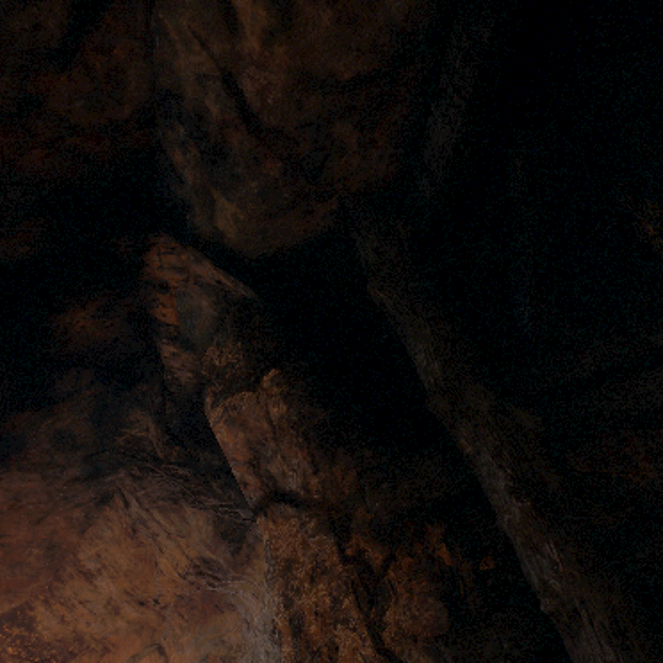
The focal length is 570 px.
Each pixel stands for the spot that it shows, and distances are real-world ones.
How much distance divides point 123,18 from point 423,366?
2090 millimetres

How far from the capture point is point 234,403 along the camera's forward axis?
357 centimetres

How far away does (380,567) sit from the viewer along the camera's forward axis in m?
2.60

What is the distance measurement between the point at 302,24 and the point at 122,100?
1.10 meters

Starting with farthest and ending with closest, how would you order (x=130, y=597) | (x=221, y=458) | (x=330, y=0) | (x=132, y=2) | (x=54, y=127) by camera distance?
(x=130, y=597) → (x=221, y=458) → (x=54, y=127) → (x=132, y=2) → (x=330, y=0)

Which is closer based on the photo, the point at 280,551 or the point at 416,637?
the point at 416,637

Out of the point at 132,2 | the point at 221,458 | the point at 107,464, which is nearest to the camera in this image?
the point at 132,2

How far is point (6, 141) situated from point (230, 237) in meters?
1.13

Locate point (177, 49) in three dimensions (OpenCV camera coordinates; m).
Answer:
(-0.70, -1.32, 2.73)

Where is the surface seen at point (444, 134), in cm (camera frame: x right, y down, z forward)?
(55, -95, 266)

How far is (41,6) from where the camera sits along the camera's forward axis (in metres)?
2.54

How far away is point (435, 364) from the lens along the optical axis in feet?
8.50

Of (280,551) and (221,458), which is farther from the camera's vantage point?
(221,458)

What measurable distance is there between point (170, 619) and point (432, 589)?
5.63 meters

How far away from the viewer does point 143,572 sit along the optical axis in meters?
6.63

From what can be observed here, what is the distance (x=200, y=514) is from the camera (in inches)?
232

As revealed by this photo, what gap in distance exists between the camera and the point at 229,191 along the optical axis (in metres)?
3.09

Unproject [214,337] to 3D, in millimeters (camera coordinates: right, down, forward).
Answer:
(-759, 35, 4014)

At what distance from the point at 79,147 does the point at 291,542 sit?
2.35 metres

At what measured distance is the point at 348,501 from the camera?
2.86m

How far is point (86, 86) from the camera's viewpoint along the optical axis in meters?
2.86

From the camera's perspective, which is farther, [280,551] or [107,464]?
[107,464]

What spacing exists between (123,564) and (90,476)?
1447mm
